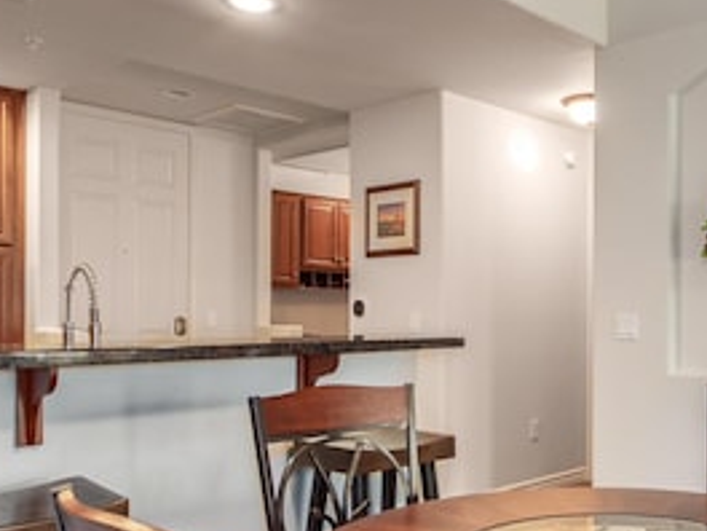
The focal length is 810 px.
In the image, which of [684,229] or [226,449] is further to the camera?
[684,229]

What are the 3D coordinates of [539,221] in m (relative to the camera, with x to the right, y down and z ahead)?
(1.18, -0.27, 4.99)

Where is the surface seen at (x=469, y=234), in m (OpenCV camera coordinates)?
(0.67, -0.17, 4.57)

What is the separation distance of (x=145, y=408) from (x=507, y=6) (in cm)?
207

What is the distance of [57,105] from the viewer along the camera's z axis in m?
4.95

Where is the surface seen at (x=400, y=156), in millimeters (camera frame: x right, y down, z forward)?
(293, -625, 4785)

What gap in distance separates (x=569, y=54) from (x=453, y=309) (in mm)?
1490

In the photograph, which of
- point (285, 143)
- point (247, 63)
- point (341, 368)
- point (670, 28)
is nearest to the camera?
point (341, 368)

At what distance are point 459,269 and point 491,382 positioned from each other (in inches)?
27.4

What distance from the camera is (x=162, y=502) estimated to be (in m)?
2.38

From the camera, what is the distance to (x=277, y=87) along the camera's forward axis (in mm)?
4646

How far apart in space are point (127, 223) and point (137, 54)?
1.45 metres

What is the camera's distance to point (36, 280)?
483 centimetres

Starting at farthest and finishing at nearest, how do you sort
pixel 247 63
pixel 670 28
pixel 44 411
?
pixel 247 63 > pixel 670 28 > pixel 44 411

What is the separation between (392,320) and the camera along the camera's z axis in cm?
477

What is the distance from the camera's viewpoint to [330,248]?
7.12 meters

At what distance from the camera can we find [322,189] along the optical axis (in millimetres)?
7386

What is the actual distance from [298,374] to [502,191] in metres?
2.54

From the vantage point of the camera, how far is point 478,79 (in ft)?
14.0

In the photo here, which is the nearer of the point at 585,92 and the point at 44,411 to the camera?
the point at 44,411

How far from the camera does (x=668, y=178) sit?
3382mm

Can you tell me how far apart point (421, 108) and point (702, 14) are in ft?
5.72

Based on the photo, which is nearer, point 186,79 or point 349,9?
point 349,9
